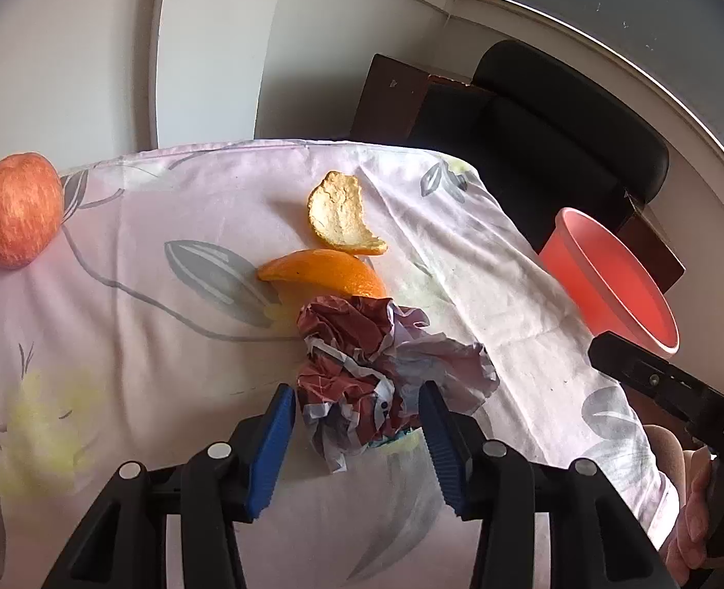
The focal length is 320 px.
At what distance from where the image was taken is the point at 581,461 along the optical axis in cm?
6.2

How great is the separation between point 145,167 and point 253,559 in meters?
0.271

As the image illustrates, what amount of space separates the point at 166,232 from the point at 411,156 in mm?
239

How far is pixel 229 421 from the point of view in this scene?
0.399 feet

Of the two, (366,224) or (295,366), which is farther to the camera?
(366,224)

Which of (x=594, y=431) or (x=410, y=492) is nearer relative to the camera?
(x=410, y=492)

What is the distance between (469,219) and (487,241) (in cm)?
3.1

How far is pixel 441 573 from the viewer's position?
0.097 meters

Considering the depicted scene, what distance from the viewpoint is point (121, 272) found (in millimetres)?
149

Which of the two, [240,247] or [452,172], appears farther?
[452,172]

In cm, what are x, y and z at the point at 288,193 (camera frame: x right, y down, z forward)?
(-5.6, -7.8, 23.2)

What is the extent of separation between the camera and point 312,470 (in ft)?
0.389

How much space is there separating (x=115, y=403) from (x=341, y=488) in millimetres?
110

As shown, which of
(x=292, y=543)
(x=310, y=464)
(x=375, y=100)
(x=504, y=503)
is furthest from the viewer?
(x=375, y=100)

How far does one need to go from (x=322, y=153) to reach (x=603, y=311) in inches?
11.43

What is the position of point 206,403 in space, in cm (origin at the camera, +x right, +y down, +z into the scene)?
(-6.9, 4.8, 12.3)

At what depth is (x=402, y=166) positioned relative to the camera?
11.60 inches

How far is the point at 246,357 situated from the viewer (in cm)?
14.4

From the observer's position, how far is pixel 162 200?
0.193m

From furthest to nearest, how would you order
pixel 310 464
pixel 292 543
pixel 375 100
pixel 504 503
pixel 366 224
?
pixel 375 100 → pixel 366 224 → pixel 310 464 → pixel 292 543 → pixel 504 503

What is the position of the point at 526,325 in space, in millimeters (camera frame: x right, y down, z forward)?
(124, 22, 216)

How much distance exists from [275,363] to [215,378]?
0.101 ft

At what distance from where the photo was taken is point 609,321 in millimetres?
222
